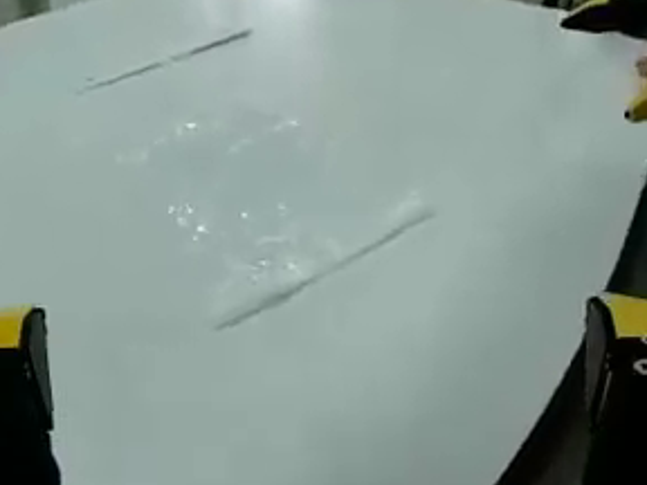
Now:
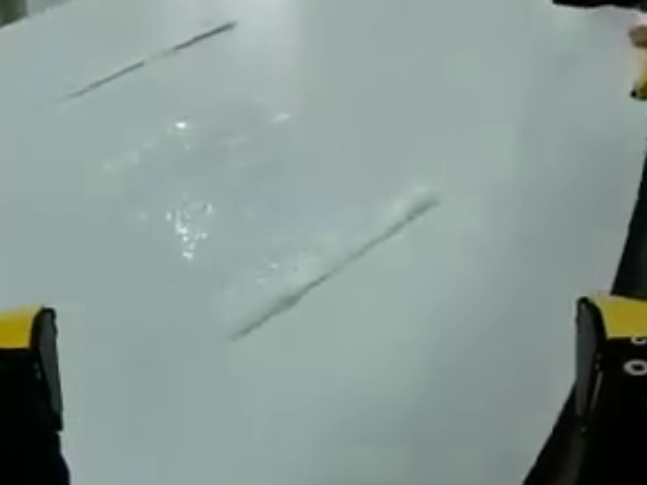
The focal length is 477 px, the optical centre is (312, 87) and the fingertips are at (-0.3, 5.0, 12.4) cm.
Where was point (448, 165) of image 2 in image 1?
[447, 180]
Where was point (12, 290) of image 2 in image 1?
[12, 280]
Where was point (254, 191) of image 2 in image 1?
[260, 192]
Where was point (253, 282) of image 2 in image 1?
[248, 277]
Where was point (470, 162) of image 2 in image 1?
[469, 178]
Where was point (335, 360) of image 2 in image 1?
[321, 357]
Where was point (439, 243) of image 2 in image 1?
[434, 253]
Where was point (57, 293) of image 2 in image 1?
[59, 280]
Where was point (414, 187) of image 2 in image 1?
[413, 199]
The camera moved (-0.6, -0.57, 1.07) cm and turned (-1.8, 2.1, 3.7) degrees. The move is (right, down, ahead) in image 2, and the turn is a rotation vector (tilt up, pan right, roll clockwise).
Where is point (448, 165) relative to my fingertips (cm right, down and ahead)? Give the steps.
In image 1: (447, 180)
Lens distortion: too large to triangulate
Estimated depth ≈ 35.5 cm
Right of the camera ≈ 10.5 cm
Down from the camera ≈ 6.0 cm
Offset = (right, down, depth) - fingertips = (10.5, 6.0, 35.5) - (-0.3, 5.0, 12.4) = (10.8, 1.0, 23.1) cm
If I closed now, would that point be between the fingertips? no
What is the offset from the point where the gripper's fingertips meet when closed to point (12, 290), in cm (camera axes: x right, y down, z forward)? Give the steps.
In image 1: (12, 280)
Lens distortion: too large to triangulate
Estimated depth ≈ 25.9 cm
Right of the camera ≈ -20.7 cm
Down from the camera ≈ 14.1 cm
Offset = (right, down, depth) - fingertips = (-20.7, 14.1, 25.9) - (-0.3, 5.0, 12.4) = (-20.4, 9.1, 13.5) cm
If I closed now, would that point be between the fingertips? no
